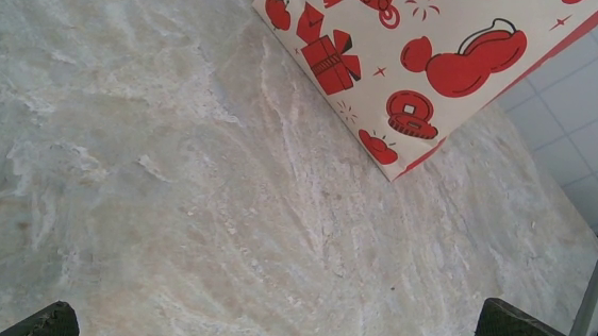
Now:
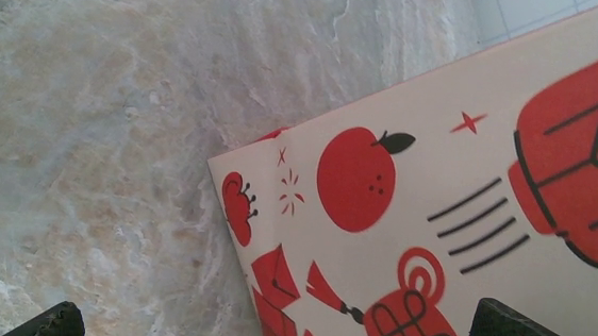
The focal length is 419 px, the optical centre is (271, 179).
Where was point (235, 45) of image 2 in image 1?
[23, 17]
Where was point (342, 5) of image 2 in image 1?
out of view
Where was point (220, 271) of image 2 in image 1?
[56, 226]
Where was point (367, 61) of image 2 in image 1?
out of view
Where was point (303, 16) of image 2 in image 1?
out of view
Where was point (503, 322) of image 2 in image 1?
on the gripper
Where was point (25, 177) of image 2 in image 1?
out of view
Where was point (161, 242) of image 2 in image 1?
out of view
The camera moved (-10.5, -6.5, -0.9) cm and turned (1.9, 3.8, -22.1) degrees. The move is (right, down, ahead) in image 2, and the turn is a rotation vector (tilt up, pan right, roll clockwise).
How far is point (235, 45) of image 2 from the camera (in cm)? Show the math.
Match in image 1: (23, 17)
Lens distortion: small
Without the rotation = (23, 17) rotated by (-1.9, -3.8, 22.1) degrees = (69, -61)
Shift in x = 69 − 235 = -166 px
Pixels from centre = 69 − 271 = -202 px
Depth = (focal length × move right − pixels from centre × move ahead) / shift = (419 × (-10.5) − (-202) × (-0.9)) / (-166) = (-4399.5 − 181.8) / (-166) = -4581.3 / (-166) = 27.6 cm
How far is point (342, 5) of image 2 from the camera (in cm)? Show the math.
Match in image 1: out of view, so can't triangulate
Depth ≈ 37.3 cm
